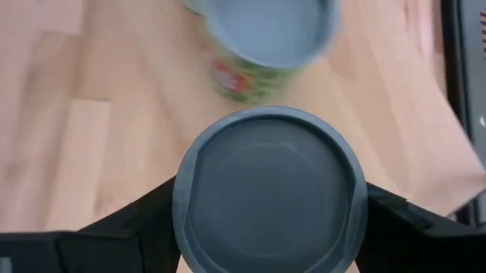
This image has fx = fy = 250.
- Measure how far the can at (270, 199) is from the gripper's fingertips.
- 2.5 cm
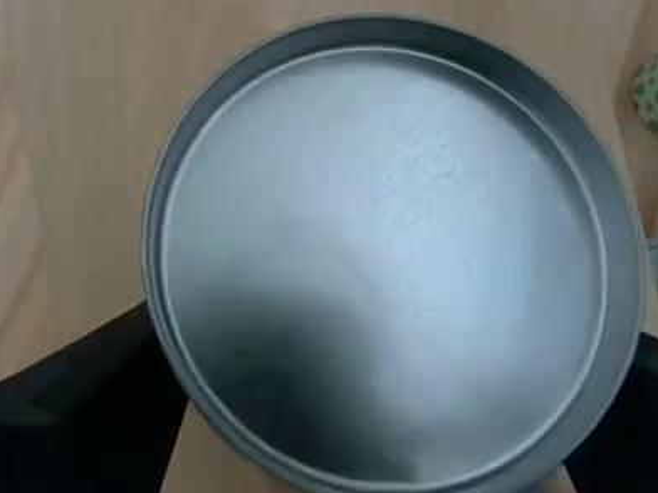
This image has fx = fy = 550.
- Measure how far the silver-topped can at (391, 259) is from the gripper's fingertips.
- 3.2 cm
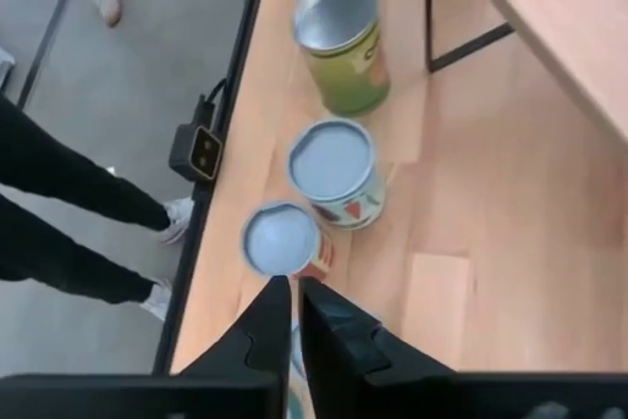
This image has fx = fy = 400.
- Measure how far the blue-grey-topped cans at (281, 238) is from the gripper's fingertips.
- 20.1 cm
